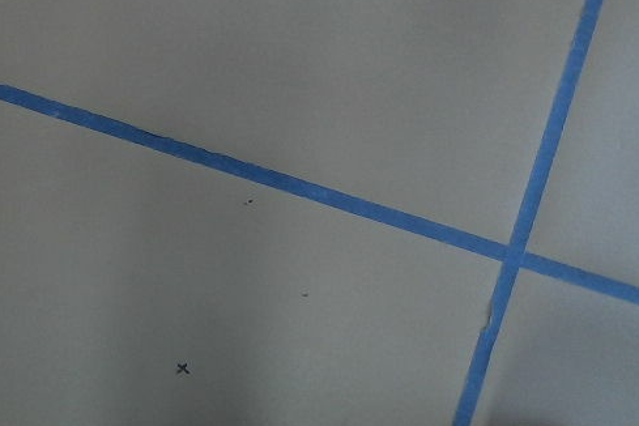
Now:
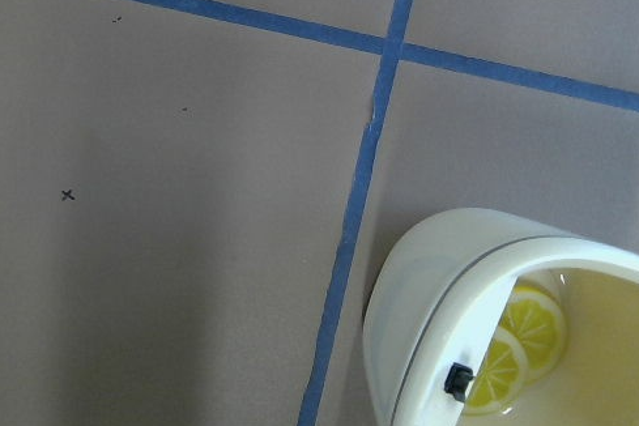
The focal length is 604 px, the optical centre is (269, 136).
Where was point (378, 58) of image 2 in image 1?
[499, 264]
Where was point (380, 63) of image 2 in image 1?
[501, 270]
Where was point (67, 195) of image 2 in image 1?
[182, 368]
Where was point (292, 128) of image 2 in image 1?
[409, 325]
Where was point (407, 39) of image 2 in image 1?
[529, 248]
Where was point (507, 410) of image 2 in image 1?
out of view
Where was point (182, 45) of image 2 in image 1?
[308, 232]
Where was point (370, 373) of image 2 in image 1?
out of view
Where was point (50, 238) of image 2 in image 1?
[160, 409]
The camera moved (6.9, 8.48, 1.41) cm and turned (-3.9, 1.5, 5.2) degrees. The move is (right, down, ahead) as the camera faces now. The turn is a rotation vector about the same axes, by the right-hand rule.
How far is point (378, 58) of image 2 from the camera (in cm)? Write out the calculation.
Same point in image 1: (499, 264)
Lens distortion: small
Corrected for the turn = (499, 264) rotated by (3.9, -1.5, -5.2) degrees = (487, 201)
Disparity in y = 201 - 58 = 143 px
Pixels from centre = 201 - 136 = 65 px
Depth = (focal length × move down - pixels from centre × move ahead) / disparity = (604 × 8.48 - 65 × 1.41) / 143 = (5121.92 - 91.65) / 143 = 5030.27 / 143 = 35.2 cm
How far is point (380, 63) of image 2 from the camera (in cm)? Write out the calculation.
Same point in image 1: (501, 270)
Lens distortion: small
Corrected for the turn = (501, 270) rotated by (3.9, -1.5, -5.2) degrees = (490, 206)
Disparity in y = 206 - 63 = 143 px
Pixels from centre = 206 - 136 = 70 px
Depth = (focal length × move down - pixels from centre × move ahead) / disparity = (604 × 8.48 - 70 × 1.41) / 143 = (5121.92 - 98.7) / 143 = 5023.22 / 143 = 35.1 cm
